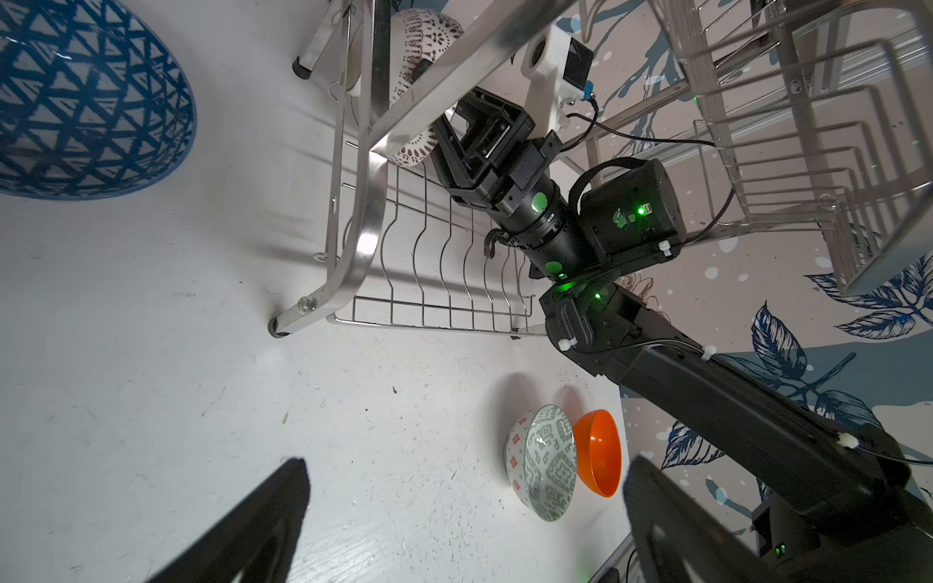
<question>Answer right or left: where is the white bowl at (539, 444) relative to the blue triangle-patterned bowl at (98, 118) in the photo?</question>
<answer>Right.</answer>
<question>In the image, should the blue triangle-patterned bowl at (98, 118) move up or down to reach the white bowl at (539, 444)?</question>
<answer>Down.</answer>
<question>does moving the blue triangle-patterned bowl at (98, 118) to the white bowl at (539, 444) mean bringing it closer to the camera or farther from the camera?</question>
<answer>Farther.</answer>
